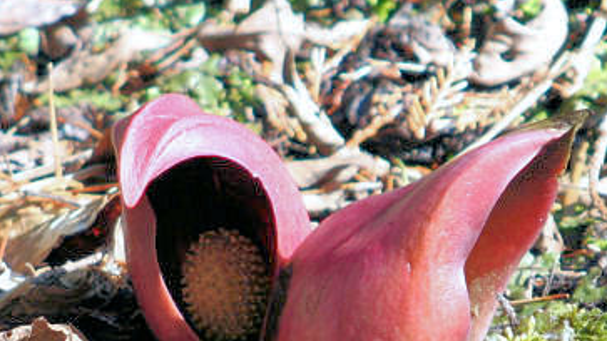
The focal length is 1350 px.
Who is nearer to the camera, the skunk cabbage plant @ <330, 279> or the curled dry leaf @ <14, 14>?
the skunk cabbage plant
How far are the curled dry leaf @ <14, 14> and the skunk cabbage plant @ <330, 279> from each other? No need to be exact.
around 15 in
